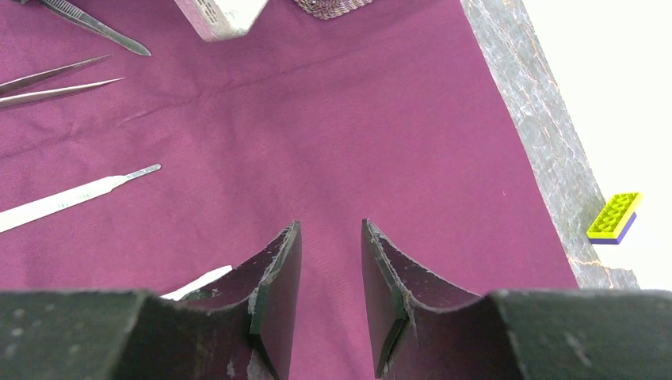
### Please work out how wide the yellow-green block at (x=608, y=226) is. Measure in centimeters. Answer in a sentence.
It's about 3.7 centimeters across.

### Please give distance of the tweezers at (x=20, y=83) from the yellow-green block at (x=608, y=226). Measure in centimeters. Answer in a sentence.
That's roughly 61.0 centimeters.

